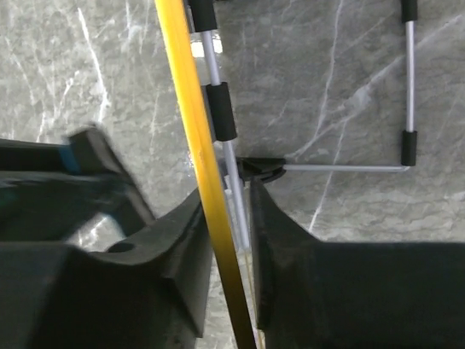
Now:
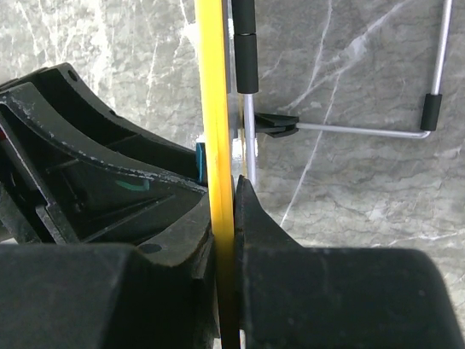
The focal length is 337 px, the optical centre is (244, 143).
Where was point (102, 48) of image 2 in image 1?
[102, 98]
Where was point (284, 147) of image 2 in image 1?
[293, 192]
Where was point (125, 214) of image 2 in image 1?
moved
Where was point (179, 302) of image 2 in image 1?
on the gripper
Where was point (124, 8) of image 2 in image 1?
[123, 60]
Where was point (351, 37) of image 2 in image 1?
[355, 87]
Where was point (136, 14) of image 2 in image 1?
[135, 65]
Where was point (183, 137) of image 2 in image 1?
[189, 184]
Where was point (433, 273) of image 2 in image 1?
on the gripper
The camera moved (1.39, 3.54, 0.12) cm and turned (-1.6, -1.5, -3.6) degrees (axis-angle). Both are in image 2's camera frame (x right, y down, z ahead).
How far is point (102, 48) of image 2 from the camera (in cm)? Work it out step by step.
Same point in image 1: (102, 98)
Lens distortion: small
Without the rotation = (102, 98) rotated by (1.6, 1.5, 3.6) degrees = (115, 80)
Parallax in y = 80 - 48 = 32 px
Pixels from centre = 80 - 143 = -63 px
Depth = (focal length · move down - pixels from centre · move ahead) / parallax = (337 · 3.54 - (-63) · 0.12) / 32 = (1192.98 - (-7.56)) / 32 = 1200.54 / 32 = 37.5 cm
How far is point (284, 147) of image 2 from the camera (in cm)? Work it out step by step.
Same point in image 1: (293, 192)
Lens distortion: small
Without the rotation = (293, 192) rotated by (1.6, 1.5, 3.6) degrees = (299, 186)
Parallax in y = 186 - 147 = 39 px
Pixels from centre = 186 - 143 = 43 px
Depth = (focal length · move down - pixels from centre · move ahead) / parallax = (337 · 3.54 - 43 · 0.12) / 39 = (1192.98 - 5.16) / 39 = 1187.82 / 39 = 30.5 cm
